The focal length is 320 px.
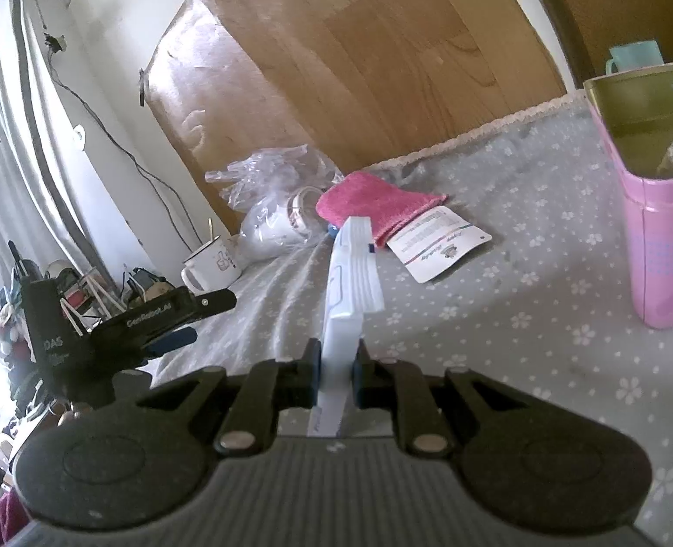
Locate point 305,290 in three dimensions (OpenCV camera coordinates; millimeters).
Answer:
(-32, 17, 328)

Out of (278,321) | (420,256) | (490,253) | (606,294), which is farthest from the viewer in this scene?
(278,321)

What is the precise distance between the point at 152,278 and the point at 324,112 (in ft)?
1.863

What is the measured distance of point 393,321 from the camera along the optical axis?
218 mm

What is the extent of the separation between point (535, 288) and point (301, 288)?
22.9cm

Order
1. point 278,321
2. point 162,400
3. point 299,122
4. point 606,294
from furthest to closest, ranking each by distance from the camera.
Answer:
1. point 299,122
2. point 278,321
3. point 606,294
4. point 162,400

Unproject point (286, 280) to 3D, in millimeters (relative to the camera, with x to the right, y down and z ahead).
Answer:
(-61, 8, 401)

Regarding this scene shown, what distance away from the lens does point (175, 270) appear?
30.96 inches

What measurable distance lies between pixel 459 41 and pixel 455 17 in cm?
3.7

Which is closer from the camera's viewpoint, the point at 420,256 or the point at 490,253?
the point at 490,253

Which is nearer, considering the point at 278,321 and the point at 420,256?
the point at 420,256

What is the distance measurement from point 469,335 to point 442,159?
1.172ft

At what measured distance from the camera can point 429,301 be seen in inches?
8.36

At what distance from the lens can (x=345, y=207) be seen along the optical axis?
0.395 m

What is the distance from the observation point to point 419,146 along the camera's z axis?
0.462 meters

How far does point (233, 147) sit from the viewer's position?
1.969ft

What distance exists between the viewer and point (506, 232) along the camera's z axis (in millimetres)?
227

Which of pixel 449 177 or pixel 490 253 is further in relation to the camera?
pixel 449 177

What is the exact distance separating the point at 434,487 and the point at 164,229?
0.886m

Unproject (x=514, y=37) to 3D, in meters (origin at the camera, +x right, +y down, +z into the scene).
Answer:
(0.239, -0.315, 0.299)

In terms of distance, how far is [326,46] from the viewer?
0.406 m

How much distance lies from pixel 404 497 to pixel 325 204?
40.8 cm

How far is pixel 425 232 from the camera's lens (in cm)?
27.3
